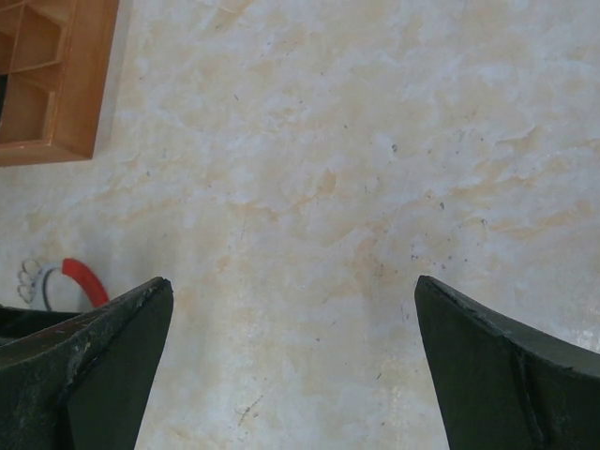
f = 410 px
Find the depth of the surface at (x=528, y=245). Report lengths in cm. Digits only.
25.6
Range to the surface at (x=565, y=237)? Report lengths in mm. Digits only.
249
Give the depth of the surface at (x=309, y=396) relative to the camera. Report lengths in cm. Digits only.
29.7
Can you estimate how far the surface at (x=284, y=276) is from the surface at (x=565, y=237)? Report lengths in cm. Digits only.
19.5
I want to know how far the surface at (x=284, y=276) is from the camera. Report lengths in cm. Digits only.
32.2
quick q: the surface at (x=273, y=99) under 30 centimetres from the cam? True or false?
false
